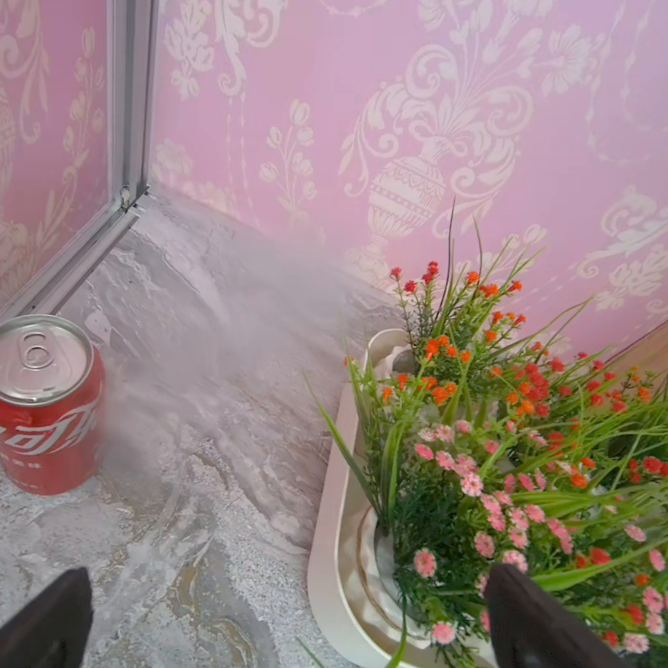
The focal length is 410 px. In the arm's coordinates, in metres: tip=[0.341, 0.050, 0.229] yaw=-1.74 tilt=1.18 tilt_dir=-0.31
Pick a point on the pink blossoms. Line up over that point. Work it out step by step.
Pink blossoms: pixel (495, 519)
Spot straight below the gripper: (176, 667)
Gap right in the image ≈ 0.124 m
Gap up in the image ≈ 0.047 m
Image right, in the arm's axes = (cos(yaw), sin(yaw)) = (cos(-1.74), sin(-1.74)) = (-0.168, -0.986)
Image up, in the arm's axes = (-sin(yaw), cos(yaw)) = (0.986, -0.168)
Move = gap right × image right + gap up × image up = 0.124 × (-0.168, -0.986) + 0.047 × (0.986, -0.168) = (0.026, -0.130) m
Goal = tip + move = (0.341, 0.050) + (0.026, -0.130) = (0.367, -0.080) m
Length of the move = √(0.026² + (-0.130)²) = 0.133 m
Lined up before moving (within 0.02 m)? 0.133 ≥ 0.02, so no
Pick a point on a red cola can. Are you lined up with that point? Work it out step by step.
Red cola can: pixel (40, 406)
Spot straight below the gripper: (176, 667)
Gap right in the image ≈ -0.097 m
Gap up in the image ≈ 0.089 m
Image right, in the arm's axes = (cos(yaw), sin(yaw)) = (cos(-1.74), sin(-1.74)) = (-0.168, -0.986)
Image up, in the arm's axes = (-sin(yaw), cos(yaw)) = (0.986, -0.168)
Move = gap right × image right + gap up × image up = -0.097 × (-0.168, -0.986) + 0.089 × (0.986, -0.168) = (0.104, 0.081) m
Goal = tip + move = (0.341, 0.050) + (0.104, 0.081) = (0.445, 0.131) m
Length of the move = √(0.104² + 0.081²) = 0.132 m
Lined up (within 0.02 m)? 0.132 ≥ 0.02, so no
